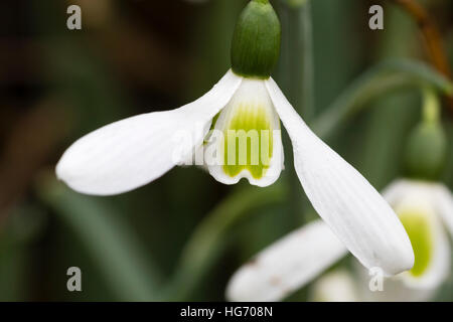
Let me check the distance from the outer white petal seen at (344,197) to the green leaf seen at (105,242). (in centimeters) 7.0 cm
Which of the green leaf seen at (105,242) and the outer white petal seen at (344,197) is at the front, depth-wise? The outer white petal
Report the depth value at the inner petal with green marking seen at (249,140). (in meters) 0.123 m
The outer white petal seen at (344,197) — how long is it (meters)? 0.021 m
